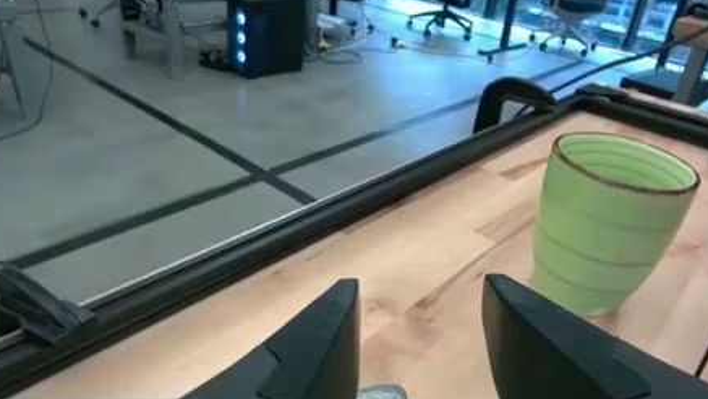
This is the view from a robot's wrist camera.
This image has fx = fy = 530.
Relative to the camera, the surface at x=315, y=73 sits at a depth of 3785 mm.
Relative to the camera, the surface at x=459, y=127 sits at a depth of 3086 mm.
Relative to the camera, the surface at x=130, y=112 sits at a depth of 2867 mm.
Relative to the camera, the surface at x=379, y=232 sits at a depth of 423 mm.
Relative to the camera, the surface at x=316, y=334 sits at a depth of 77 mm.
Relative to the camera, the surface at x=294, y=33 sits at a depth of 3604 mm.
